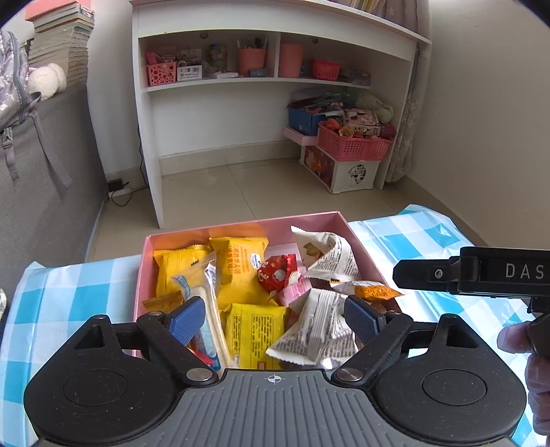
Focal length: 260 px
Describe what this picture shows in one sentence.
A black gripper is in front of a pink box full of colourful wrapped packets, which sits on a blue-and-white checked cloth, with a white shelf unit behind it.

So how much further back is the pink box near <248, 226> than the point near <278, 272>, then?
8.4 cm

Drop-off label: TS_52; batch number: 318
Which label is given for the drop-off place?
The drop-off label is TS_52.

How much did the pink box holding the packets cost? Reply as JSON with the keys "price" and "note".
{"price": null, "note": "The photo doesn't show what the box cost, so I can't tell."}

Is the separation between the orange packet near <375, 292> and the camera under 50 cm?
Yes

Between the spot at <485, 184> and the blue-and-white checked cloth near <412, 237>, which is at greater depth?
The spot at <485, 184>

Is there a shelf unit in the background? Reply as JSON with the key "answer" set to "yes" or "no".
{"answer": "yes"}

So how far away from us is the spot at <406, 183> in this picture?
109.8 cm

